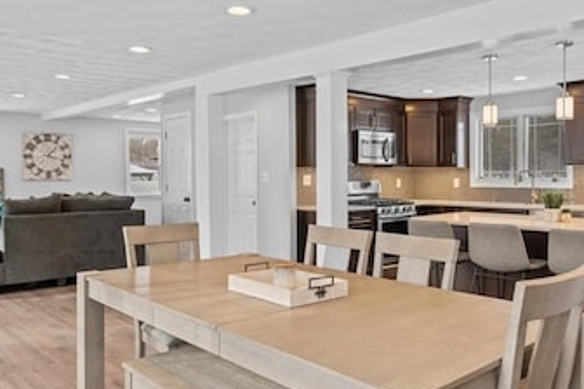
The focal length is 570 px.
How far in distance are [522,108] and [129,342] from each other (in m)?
5.61

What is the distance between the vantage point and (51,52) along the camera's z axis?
4911mm

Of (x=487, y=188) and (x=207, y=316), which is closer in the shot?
(x=207, y=316)

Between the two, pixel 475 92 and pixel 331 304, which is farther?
pixel 475 92

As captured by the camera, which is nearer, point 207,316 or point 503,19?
point 207,316

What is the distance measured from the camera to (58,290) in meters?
6.21

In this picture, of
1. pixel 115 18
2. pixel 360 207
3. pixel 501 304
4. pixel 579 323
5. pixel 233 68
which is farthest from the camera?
pixel 360 207

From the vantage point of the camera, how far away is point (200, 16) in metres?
3.81

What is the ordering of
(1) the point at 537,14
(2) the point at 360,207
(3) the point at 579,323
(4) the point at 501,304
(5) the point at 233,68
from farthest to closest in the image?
(2) the point at 360,207
(5) the point at 233,68
(1) the point at 537,14
(4) the point at 501,304
(3) the point at 579,323

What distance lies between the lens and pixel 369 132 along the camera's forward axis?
7294 millimetres

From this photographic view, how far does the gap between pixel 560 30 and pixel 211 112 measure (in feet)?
12.1

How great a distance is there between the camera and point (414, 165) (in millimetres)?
7848

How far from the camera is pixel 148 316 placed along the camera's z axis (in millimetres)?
2266

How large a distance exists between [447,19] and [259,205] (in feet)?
11.4

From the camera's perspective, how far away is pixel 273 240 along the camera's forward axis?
6.41 m

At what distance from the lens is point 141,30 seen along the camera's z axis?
164 inches

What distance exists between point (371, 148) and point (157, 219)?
515cm

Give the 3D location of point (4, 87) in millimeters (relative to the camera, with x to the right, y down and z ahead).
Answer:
(-3358, -1254, 6741)

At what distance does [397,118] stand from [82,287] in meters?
5.72

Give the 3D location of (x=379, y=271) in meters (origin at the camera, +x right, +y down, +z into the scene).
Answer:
(0.44, 0.39, 2.86)

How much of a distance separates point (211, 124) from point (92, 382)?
356cm

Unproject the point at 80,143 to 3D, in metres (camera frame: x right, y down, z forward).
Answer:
(-3.71, -0.91, 10.13)

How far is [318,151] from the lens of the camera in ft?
15.3
